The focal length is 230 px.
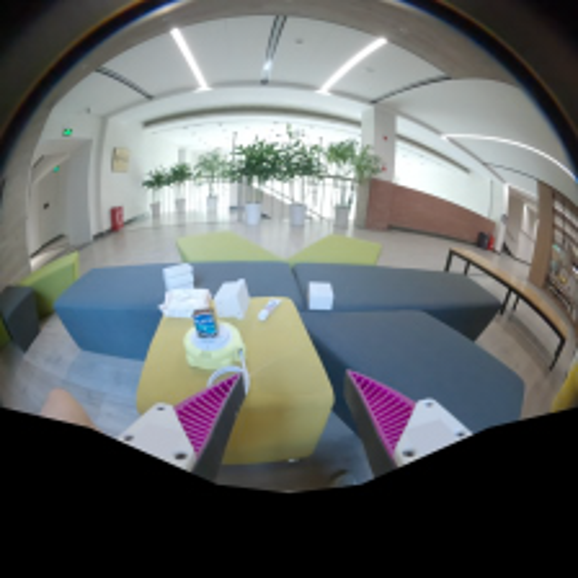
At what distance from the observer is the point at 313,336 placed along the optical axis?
0.665m

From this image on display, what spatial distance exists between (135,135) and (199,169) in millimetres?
2346

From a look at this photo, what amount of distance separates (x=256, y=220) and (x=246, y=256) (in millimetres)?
3102

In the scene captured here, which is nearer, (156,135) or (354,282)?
(354,282)

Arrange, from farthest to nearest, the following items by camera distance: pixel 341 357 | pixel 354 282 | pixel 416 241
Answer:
pixel 416 241
pixel 354 282
pixel 341 357

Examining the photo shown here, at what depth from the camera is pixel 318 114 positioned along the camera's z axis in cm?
466.5

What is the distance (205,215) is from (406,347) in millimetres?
5584

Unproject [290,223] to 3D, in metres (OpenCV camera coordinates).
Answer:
(0.018, -1.343, 4.516)

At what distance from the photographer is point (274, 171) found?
3739 mm

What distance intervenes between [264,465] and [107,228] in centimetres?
540.9

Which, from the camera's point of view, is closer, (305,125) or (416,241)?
(416,241)

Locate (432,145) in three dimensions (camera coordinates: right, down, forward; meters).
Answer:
(4.206, -4.203, 4.547)

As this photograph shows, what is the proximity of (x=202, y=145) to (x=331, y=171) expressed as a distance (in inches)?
187.52

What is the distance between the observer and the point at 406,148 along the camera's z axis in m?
5.183

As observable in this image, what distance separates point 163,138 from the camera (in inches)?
208.58

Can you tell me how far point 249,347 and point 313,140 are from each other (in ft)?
24.090

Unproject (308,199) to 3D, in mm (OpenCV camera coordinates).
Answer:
(444, -2075, 5007)

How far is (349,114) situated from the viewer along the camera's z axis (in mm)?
4370

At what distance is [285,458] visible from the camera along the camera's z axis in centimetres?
53.3

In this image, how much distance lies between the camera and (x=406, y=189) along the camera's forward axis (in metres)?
4.648

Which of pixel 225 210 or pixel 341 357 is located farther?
pixel 225 210

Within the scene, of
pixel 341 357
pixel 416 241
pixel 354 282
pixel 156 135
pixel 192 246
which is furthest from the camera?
pixel 156 135

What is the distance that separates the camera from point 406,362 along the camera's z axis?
0.537m
